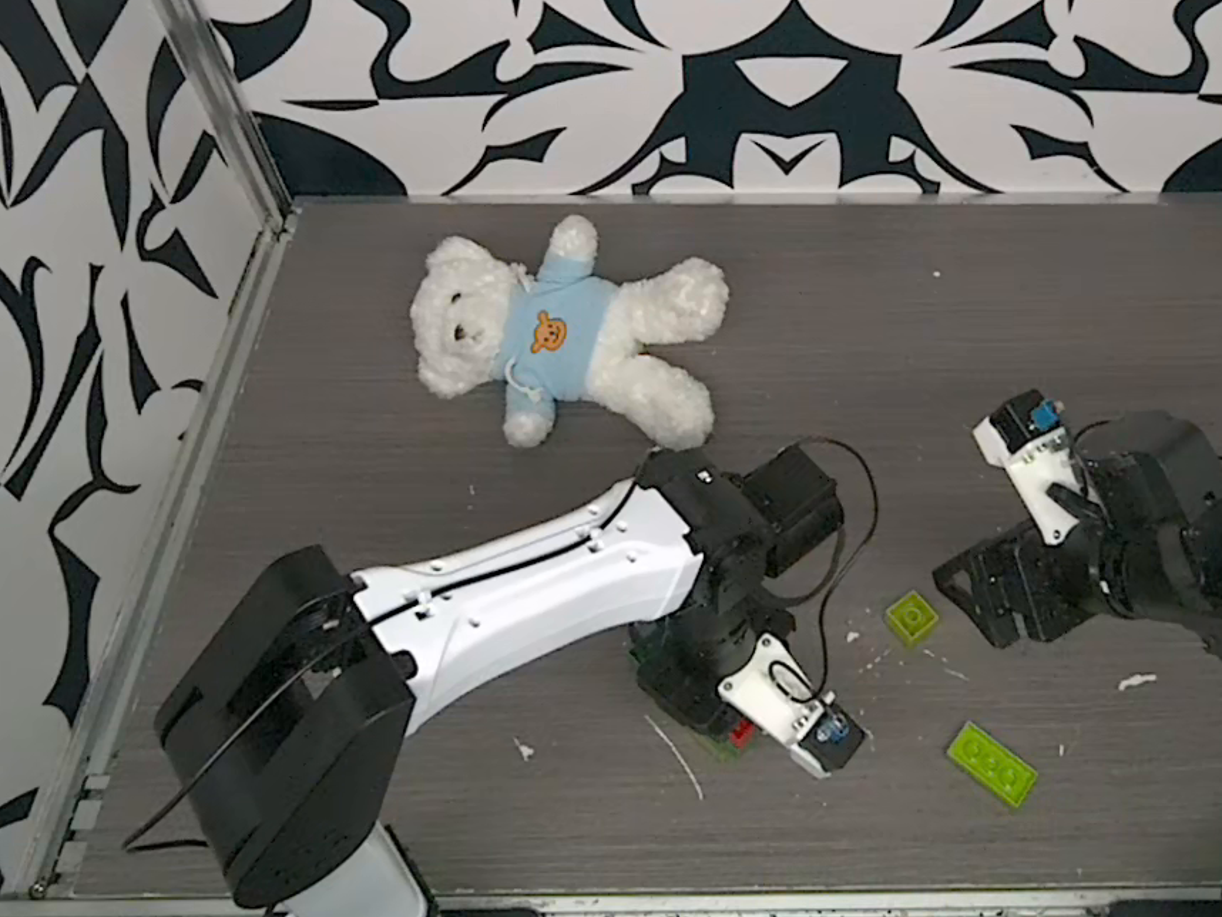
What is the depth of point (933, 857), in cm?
80.5
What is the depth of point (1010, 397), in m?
0.687
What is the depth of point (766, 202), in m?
1.250
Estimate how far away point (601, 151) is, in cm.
122.1
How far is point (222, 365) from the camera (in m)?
1.151
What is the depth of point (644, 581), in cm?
55.0
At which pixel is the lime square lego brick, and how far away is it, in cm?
(912, 617), 90.2 cm
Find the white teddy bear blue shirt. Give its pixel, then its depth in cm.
(544, 335), 100.9 cm
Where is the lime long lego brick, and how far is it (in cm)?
(986, 759), 84.2 cm
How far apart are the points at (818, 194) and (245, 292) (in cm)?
65.9
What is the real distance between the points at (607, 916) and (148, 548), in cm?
56.0
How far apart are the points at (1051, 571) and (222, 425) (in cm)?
81.4
